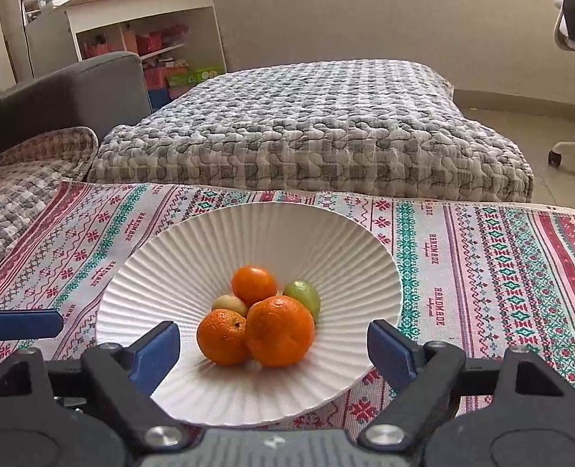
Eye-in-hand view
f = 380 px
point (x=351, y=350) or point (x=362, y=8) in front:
point (x=351, y=350)
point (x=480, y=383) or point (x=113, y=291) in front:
point (x=480, y=383)
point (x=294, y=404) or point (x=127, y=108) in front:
point (x=294, y=404)
